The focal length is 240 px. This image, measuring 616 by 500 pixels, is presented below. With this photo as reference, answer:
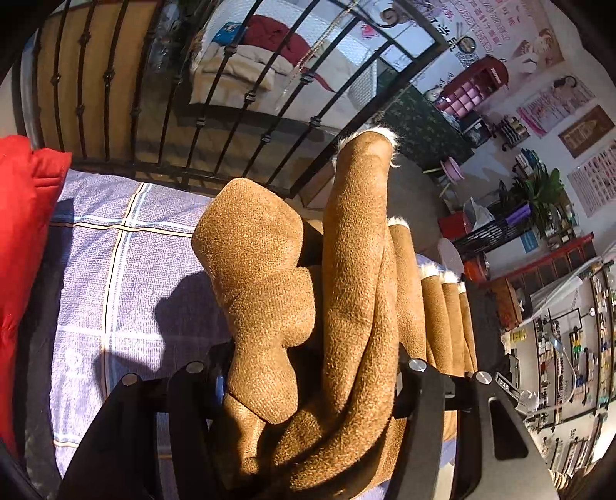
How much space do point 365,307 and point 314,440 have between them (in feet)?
0.171

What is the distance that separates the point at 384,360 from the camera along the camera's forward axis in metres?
0.073

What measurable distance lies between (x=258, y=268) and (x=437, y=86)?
311.8 cm

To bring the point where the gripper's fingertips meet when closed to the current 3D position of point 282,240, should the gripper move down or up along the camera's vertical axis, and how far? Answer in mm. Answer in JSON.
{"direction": "up", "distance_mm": 42}

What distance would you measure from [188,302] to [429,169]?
3.302 m

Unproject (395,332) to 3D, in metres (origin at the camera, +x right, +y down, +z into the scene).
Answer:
(0.033, 0.028, 0.080)

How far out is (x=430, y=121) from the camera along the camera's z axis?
80.72 inches

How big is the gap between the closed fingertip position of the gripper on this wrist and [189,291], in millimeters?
240

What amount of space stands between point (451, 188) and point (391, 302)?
134.28 inches

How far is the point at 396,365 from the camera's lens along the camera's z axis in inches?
2.95

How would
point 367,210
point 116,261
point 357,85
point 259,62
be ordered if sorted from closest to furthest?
point 367,210 → point 116,261 → point 259,62 → point 357,85

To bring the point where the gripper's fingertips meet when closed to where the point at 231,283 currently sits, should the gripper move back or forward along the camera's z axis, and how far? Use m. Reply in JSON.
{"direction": "back", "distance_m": 0.042}

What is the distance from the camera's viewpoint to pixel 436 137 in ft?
7.404

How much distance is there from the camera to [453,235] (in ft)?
7.104

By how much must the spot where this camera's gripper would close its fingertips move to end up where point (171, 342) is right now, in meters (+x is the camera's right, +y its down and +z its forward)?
(-0.178, 0.076, 0.130)

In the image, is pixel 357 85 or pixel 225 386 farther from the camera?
pixel 357 85

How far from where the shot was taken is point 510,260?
2.043 m

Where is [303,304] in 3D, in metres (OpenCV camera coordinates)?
(-0.001, 0.017, 0.086)

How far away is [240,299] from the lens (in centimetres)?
8.5

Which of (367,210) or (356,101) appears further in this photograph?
(356,101)

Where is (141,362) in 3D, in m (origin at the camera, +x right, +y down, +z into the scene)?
(-0.211, 0.134, 0.226)

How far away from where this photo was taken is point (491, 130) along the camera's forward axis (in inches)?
82.82

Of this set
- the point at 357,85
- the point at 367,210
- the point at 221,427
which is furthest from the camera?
the point at 357,85

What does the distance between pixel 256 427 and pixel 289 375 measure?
0.075 feet

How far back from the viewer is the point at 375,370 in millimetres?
71

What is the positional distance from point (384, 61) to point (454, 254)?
5.584 ft

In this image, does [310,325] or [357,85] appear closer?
[310,325]
